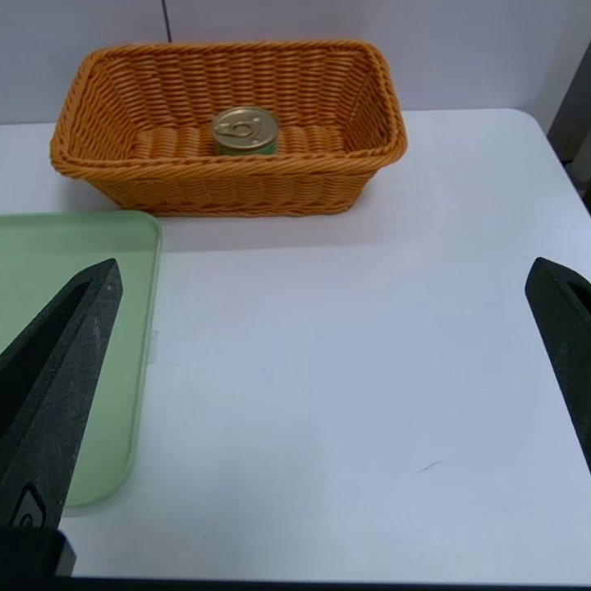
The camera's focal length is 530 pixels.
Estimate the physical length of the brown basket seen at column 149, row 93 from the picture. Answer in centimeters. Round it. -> It measures roughly 29 centimeters.
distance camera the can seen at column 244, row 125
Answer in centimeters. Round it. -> Around 51 centimeters.
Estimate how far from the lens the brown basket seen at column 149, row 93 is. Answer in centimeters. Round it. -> Its depth is about 55 centimeters.
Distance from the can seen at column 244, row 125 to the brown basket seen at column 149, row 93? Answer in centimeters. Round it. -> Estimated: 12 centimeters.
